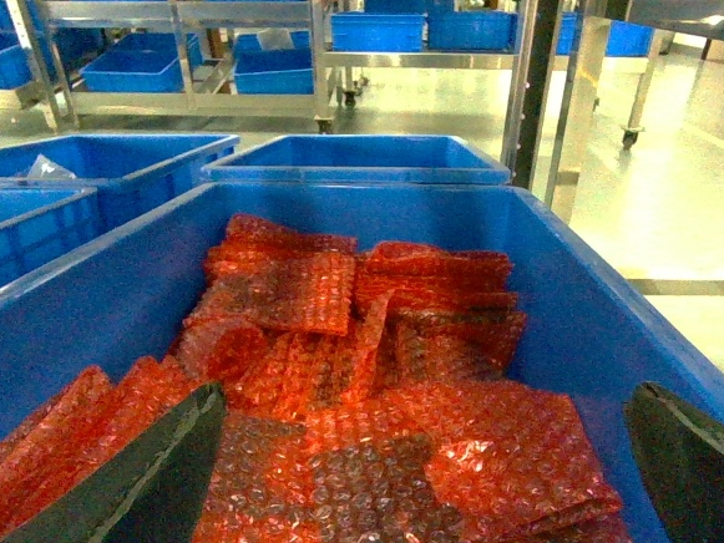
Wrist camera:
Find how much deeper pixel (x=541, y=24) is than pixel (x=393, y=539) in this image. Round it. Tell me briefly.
Something like 50 centimetres.
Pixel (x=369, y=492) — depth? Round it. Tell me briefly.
That's 23 centimetres.
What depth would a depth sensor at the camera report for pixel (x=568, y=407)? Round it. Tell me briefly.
I'd estimate 30 centimetres.
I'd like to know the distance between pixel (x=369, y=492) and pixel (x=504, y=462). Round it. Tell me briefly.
Looks like 7 centimetres.
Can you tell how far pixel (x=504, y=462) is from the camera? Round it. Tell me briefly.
Looks like 24 centimetres.
